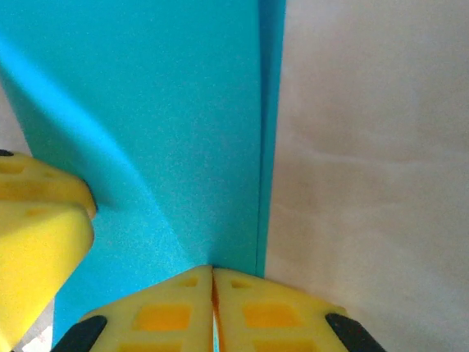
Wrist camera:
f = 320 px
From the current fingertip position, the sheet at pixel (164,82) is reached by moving 1.3 cm left, 5.6 cm up and 0.4 cm forward.
